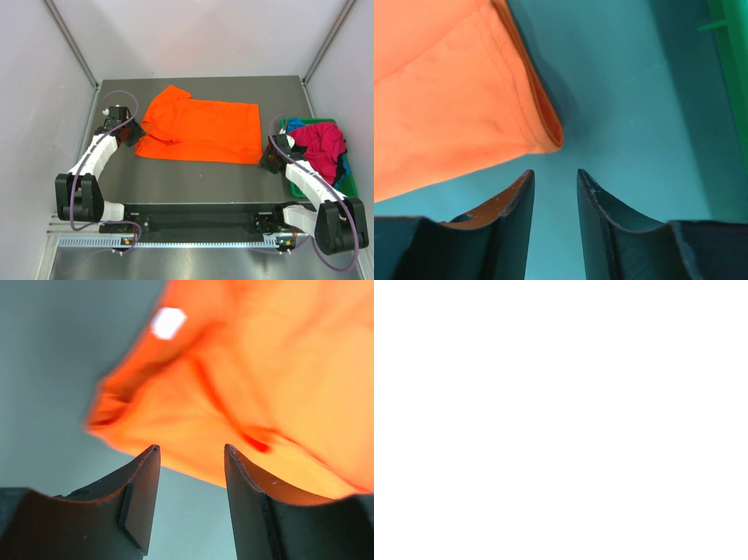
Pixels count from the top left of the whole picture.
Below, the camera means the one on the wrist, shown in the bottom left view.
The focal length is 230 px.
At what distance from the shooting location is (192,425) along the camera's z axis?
10.00 inches

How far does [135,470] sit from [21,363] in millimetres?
153

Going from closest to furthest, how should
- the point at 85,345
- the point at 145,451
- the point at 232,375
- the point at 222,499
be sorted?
the point at 145,451
the point at 85,345
the point at 232,375
the point at 222,499

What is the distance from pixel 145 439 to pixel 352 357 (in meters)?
0.310

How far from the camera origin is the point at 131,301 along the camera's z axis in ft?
0.632

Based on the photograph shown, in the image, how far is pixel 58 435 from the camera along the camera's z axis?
0.680 feet

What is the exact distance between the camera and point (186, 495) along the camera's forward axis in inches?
11.40

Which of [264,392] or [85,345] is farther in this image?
[264,392]

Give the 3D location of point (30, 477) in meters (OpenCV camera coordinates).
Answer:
(-0.148, 0.053, 0.210)

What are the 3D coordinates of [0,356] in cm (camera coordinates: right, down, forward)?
(-14.5, -4.9, 17.2)

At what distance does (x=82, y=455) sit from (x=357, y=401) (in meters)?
0.401

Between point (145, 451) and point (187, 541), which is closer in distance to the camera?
point (145, 451)

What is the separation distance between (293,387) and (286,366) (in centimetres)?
3.2

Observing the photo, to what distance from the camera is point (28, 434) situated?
0.647 feet

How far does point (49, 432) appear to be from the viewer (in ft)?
0.667

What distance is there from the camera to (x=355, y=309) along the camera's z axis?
0.955 ft

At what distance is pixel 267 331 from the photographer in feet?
0.825
